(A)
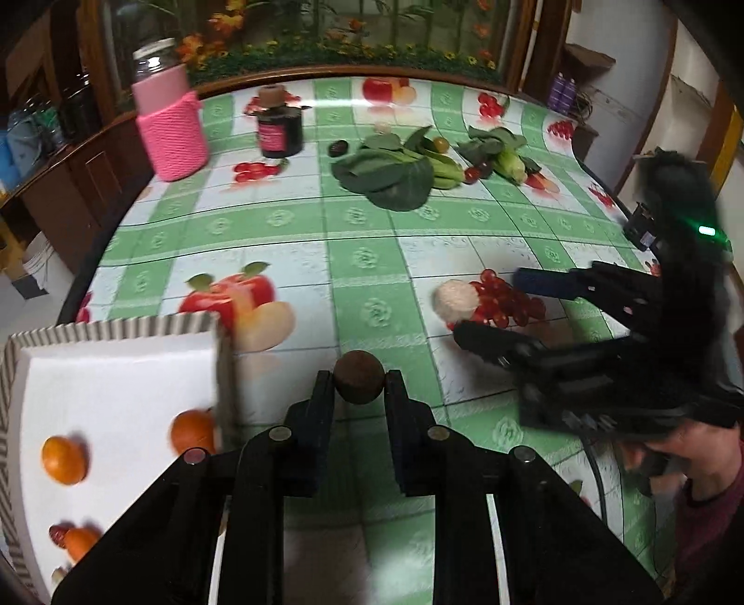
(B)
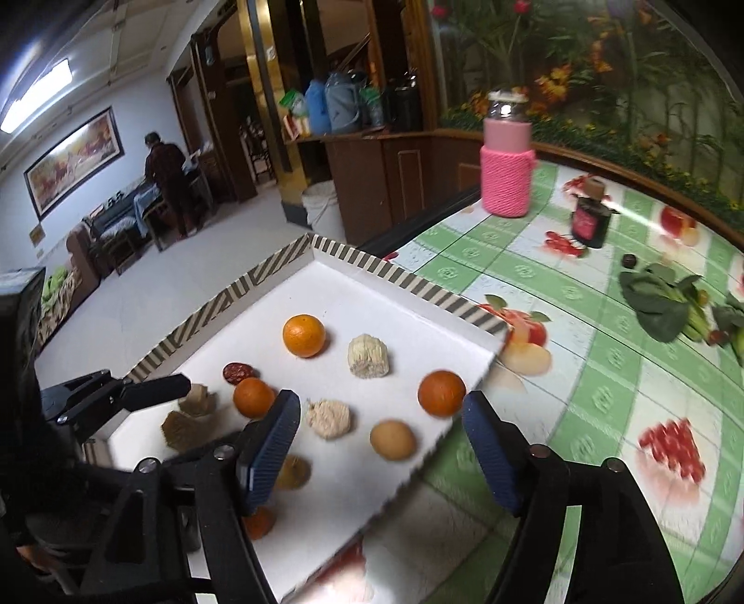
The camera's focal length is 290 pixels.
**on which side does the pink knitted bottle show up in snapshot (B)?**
Right

